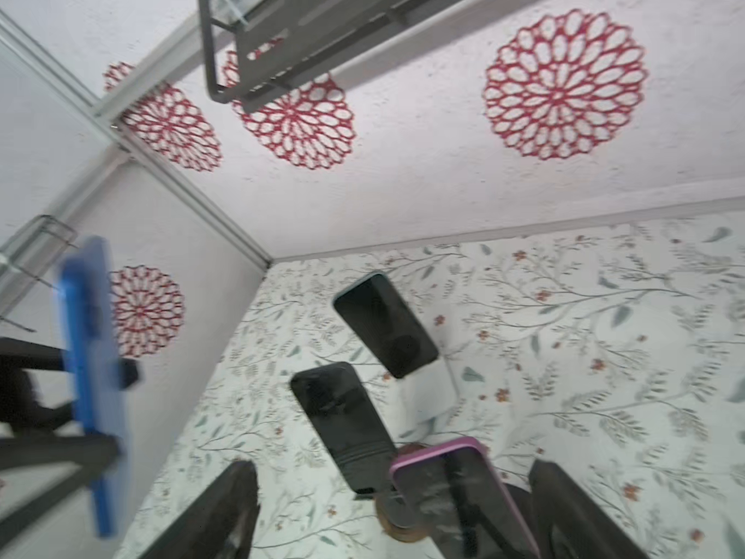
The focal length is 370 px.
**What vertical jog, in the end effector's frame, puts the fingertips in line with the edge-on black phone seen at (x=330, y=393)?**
You'd move 15.4 cm down.

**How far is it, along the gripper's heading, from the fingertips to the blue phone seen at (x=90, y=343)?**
The blue phone seen at (x=90, y=343): 7.4 cm.

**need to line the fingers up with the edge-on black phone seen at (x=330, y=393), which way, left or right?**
I'm going with left.

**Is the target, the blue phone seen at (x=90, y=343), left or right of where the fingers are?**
Going by the photo, left.

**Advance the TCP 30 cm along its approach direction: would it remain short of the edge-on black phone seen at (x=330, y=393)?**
No.

